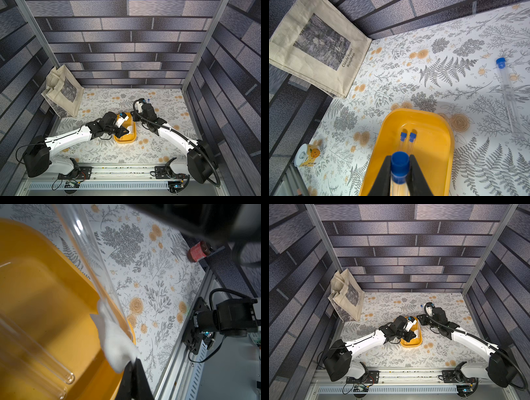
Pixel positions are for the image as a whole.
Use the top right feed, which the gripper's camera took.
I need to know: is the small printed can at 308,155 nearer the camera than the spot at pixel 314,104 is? yes
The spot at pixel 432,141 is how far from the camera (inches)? 10.1 inches
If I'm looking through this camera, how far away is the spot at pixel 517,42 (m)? 0.257 metres
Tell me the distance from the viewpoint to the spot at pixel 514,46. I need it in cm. 25.7 centimetres
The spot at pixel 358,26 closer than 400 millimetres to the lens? no
